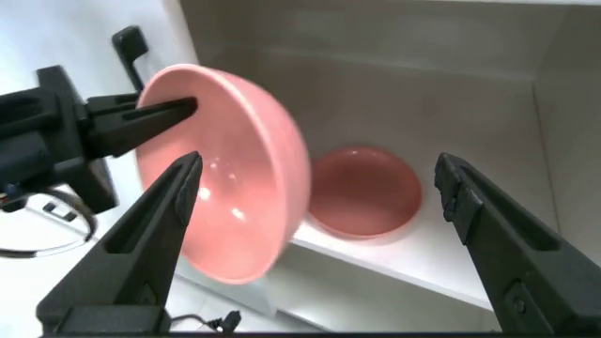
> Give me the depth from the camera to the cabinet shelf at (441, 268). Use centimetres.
33.8 centimetres
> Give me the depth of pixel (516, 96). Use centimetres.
51.7 centimetres
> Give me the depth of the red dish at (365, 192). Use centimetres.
41.7 centimetres
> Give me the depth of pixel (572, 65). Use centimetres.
43.7 centimetres
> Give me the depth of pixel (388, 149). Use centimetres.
46.7 centimetres
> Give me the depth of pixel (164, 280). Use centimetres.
8.7 centimetres
